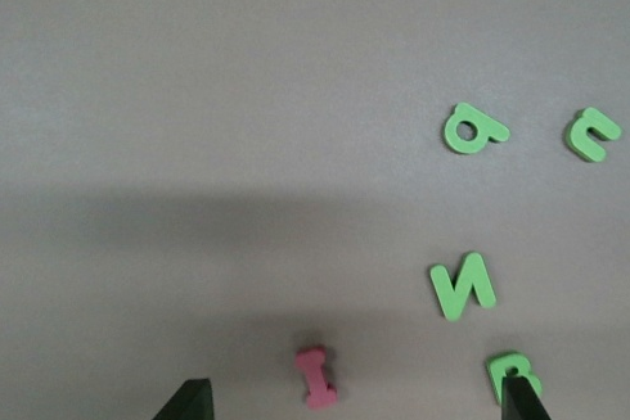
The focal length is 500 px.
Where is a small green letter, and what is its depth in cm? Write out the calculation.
Location: (486, 126)
Opposite edges: (463, 153), (486, 114)
Apparent size = sqrt((486 - 463)^2 + (153 - 114)^2) = 45 px
Actual size ≈ 2.4 cm
Distance = focal length * actual size / apparent size = 500 * 2.4 / 45 = 26.7 cm
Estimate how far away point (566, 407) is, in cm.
28.4
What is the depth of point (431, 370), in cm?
27.8
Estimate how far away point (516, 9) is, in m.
0.27
